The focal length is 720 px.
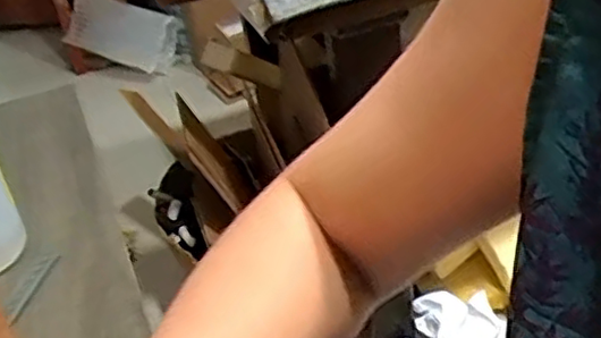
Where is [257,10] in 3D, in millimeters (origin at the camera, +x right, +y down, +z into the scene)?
(-50, -184, 833)

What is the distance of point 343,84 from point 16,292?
64.8 centimetres

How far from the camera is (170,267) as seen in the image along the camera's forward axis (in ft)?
5.32

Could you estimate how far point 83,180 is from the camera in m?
0.57

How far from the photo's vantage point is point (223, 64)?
1387mm

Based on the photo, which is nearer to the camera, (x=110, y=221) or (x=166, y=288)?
(x=110, y=221)

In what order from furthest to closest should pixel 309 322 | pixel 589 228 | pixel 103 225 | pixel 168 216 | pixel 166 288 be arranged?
pixel 166 288 > pixel 168 216 > pixel 103 225 > pixel 309 322 > pixel 589 228

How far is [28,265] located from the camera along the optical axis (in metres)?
0.49

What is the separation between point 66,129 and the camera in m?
0.67

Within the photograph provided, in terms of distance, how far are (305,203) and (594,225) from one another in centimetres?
15.0

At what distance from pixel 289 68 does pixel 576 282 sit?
1033 mm

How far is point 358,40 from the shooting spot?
0.96 m

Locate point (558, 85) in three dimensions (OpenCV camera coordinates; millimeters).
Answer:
(79, -26, 228)

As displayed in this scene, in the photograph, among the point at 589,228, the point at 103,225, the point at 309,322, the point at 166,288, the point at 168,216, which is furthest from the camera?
the point at 166,288

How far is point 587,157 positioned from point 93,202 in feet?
1.37

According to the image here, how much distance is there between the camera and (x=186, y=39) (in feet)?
8.38

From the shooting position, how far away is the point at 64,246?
508mm

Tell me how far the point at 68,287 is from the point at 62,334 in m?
0.04

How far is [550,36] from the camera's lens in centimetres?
22.9

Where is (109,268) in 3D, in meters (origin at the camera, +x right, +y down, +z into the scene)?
(-0.129, 0.067, 0.475)

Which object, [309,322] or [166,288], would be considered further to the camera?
[166,288]

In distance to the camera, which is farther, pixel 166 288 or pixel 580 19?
pixel 166 288
